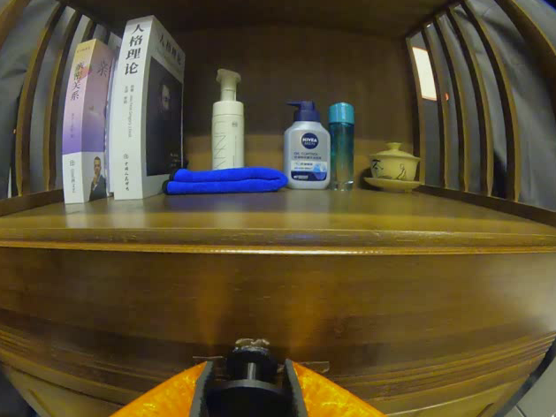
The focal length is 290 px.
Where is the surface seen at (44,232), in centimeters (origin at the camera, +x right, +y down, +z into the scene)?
(-13.6, 1.0, 12.9)

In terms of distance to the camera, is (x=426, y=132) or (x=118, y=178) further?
(x=426, y=132)

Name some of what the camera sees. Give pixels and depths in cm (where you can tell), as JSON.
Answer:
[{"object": "teacup", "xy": [393, 165], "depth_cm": 38.2}, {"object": "countertop", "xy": [258, 222]}, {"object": "drawer knob", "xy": [249, 363], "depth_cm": 11.4}, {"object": "blue cloth", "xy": [225, 181], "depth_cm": 31.8}]

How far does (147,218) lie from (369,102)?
442 millimetres

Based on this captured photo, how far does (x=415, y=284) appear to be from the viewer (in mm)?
127

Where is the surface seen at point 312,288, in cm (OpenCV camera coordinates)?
(1.6, 4.1, 12.6)

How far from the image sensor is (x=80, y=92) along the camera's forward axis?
0.245 meters

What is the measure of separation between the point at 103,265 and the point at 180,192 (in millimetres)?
188

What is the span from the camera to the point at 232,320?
12.7cm

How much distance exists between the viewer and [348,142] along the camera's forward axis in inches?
14.92

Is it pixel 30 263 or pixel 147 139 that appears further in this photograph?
pixel 147 139

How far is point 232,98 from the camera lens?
0.373 m

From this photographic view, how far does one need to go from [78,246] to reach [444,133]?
45.6cm

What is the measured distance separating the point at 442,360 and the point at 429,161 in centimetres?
39.5

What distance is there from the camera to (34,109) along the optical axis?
234 mm

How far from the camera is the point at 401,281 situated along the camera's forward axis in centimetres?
12.6

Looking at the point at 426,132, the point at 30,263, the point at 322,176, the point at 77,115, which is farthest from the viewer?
the point at 426,132

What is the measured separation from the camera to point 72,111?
0.813 ft
